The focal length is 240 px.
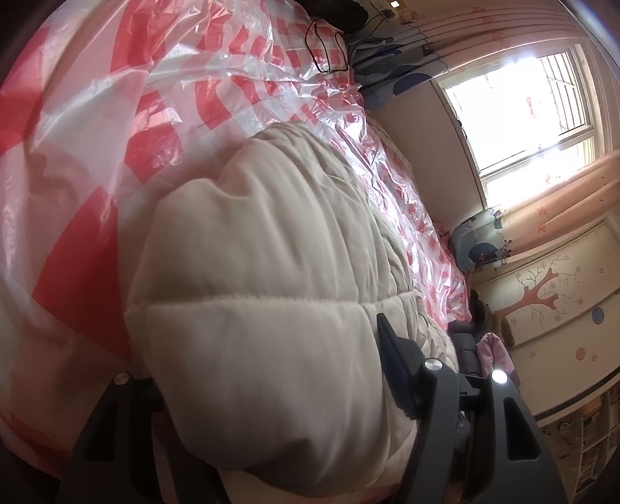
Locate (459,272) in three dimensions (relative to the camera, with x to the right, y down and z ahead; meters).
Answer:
(0.815, 0.071, 1.124)

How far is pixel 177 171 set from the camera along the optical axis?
13.9cm

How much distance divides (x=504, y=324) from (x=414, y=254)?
3.509 feet

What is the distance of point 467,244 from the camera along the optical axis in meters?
1.210

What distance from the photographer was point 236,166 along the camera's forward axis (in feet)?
0.377

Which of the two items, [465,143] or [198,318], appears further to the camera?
[465,143]

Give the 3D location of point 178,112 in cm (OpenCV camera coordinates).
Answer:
(-10.3, -11.5, 14.1)

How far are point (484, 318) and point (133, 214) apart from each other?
5.061 ft

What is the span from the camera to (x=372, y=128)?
87.9 centimetres

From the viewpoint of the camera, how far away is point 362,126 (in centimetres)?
70.9

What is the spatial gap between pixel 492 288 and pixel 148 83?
1.971 m

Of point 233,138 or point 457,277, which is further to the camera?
point 457,277

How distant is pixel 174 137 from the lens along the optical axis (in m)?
0.137

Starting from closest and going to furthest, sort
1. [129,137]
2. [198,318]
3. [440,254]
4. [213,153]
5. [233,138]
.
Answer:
[198,318] → [129,137] → [213,153] → [233,138] → [440,254]

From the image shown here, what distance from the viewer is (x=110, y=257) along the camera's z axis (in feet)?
0.286

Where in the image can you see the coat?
(264, 271)

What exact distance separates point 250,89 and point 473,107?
1325 mm

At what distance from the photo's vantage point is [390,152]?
3.037ft
